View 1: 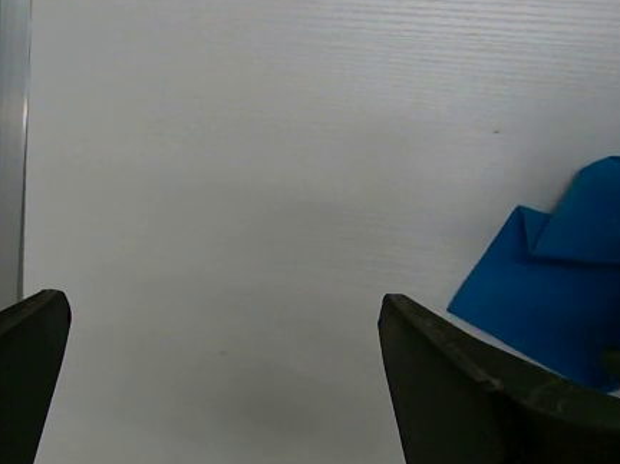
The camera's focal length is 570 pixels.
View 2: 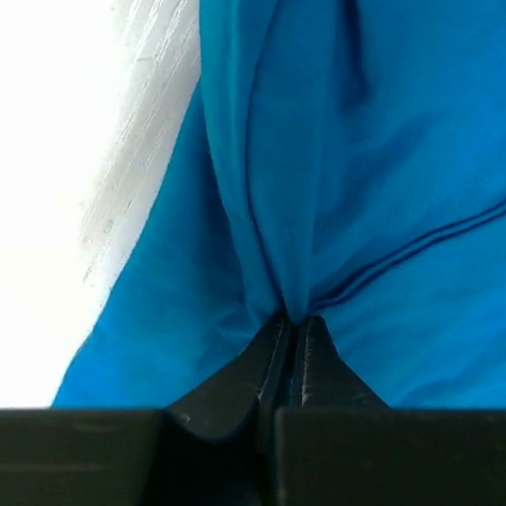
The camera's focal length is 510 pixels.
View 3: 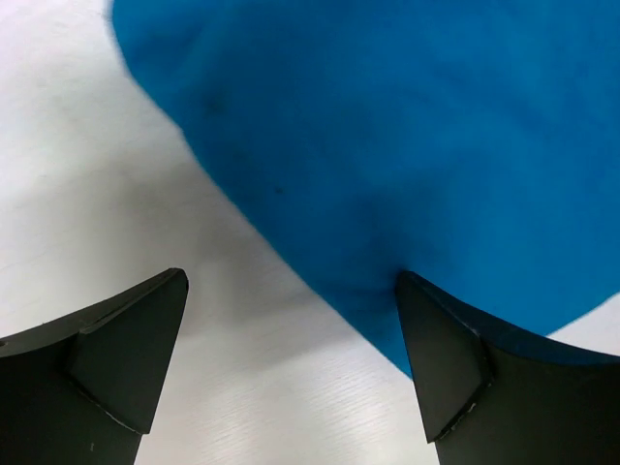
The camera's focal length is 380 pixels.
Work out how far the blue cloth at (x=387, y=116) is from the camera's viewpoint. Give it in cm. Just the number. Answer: 13.7
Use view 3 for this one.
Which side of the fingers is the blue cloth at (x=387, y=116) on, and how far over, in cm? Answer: right by 3.6
